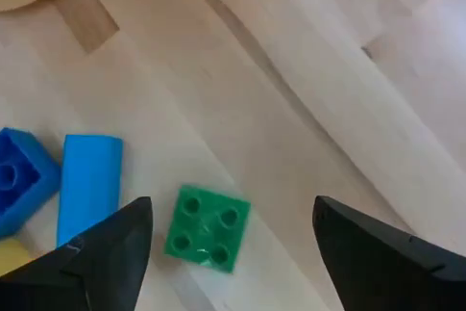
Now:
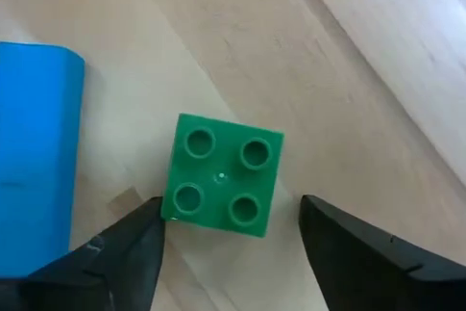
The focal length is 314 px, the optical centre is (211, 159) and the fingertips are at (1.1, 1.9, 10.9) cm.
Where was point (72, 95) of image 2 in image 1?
[114, 166]
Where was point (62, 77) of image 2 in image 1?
[107, 157]
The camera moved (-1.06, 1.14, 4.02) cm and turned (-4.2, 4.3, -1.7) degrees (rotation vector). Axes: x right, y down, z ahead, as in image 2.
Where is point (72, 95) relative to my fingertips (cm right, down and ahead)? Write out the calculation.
Same point in image 1: (114, 166)
Lens distortion: small
With the camera's turn undone = (114, 166) rotated by (4.2, -4.3, 1.7) degrees = (88, 140)
Parallax in y = 140 − 95 = 45 px
Pixels from centre = 140 − 159 = -19 px
Depth = (focal length × move down − pixels from centre × move ahead) ÷ parallax = (314 × 1.14 − (-19) × 4.02) ÷ 45 = (357.96 − (-76.38)) ÷ 45 = 434.34 ÷ 45 = 9.7 cm
Right of the camera = (x − centre x) × depth ÷ focal length = (72 − 211) × 9.7 ÷ 314 = -4.3 cm
Down from the camera = (y − centre y) × depth ÷ focal length = (95 − 159) × 9.7 ÷ 314 = -2.0 cm
From the fingertips = (right, down, depth) − fingertips = (-4.3, -2.0, 9.7) − (1.1, 1.9, 10.9) = (-5.4, -3.9, -1.2) cm
Is that point where the fingertips would close? no
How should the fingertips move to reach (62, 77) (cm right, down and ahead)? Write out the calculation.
Same point in image 1: (107, 157)
Lens distortion: small
With the camera's turn undone = (107, 157) rotated by (4.2, -4.3, 1.7) degrees = (80, 130)
Parallax in y = 130 − 77 = 53 px
Pixels from centre = 130 − 159 = -29 px
Depth = (focal length × move down − pixels from centre × move ahead) ÷ parallax = (314 × 1.14 − (-29) × 4.02) ÷ 53 = (357.96 − (-116.58)) ÷ 53 = 474.54 ÷ 53 = 9.0 cm
Right of the camera = (x − centre x) × depth ÷ focal length = (62 − 211) × 9.0 ÷ 314 = -4.3 cm
Down from the camera = (y − centre y) × depth ÷ focal length = (77 − 159) × 9.0 ÷ 314 = -2.4 cm
From the fingertips = (right, down, depth) − fingertips = (-4.3, -2.4, 9.0) − (1.1, 1.9, 10.9) = (-5.4, -4.3, -1.9) cm
Is that point where the fingertips would close? no
